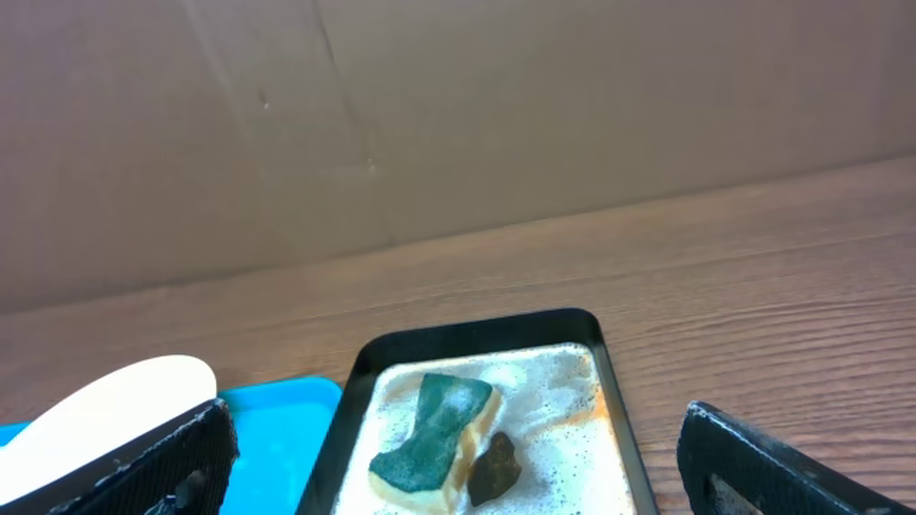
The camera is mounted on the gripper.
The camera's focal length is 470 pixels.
Query: Lateral shift needed to align the end effector with the teal tray at pixel [281, 409] in millimetres? Positive means right.
Result: -146
Query: State the lateral offset of the green-topped sponge with respect to the gripper tips. Use millimetres. Count right as positive.
Result: -21
Query: Give the lateral move that would center the gripper on the black tray at pixel [546, 328]. Use millimetres. Count right as positive.
Result: 71
Query: Find the gripper-frame vertical offset from the pointing axis to the green-topped sponge. Use millimetres. Use signs: + is up.
Result: -151
Query: Going 420 millimetres along the direction the fingers point: short of the black tray at pixel [546, 328] still?
Result: No.
Query: Along the approach direction, how far must the gripper still advance to reach the teal tray at pixel [281, 409] in millimetres?
Result: 226
